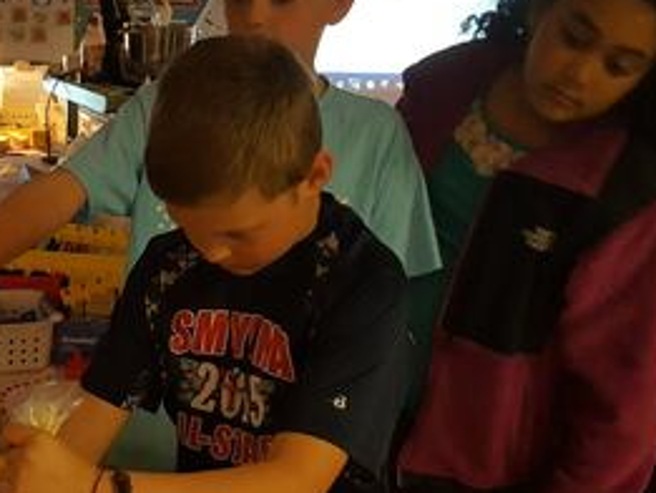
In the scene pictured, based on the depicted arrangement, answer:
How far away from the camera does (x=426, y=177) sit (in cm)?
176

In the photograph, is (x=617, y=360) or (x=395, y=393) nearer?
(x=395, y=393)

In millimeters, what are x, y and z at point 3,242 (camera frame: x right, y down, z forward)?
(-464, -6, 1473)

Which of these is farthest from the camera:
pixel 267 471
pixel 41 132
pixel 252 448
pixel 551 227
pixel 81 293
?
pixel 41 132

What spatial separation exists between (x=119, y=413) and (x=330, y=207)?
370 mm

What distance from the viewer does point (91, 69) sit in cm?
315

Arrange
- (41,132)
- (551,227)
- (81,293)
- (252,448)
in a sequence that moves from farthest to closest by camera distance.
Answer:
(41,132) → (81,293) → (551,227) → (252,448)

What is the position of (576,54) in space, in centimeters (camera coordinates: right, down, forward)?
(34, -26, 152)

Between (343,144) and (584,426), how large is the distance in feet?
1.73

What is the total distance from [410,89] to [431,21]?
3.19m

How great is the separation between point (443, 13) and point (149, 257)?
12.6ft

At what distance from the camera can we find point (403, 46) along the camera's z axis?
194 inches

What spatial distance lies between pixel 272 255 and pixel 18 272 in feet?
4.03

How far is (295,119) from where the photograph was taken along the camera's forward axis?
1.10 meters

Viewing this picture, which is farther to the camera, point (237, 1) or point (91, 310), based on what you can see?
point (91, 310)

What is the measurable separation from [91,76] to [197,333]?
75.7 inches

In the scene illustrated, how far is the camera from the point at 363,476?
1.29 metres

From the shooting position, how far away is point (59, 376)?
7.10ft

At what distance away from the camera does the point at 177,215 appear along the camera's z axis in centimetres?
113

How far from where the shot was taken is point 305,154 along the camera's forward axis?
113 centimetres

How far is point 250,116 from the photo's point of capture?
1.07 m

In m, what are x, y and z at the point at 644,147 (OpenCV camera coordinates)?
(0.43, -0.13, 1.53)
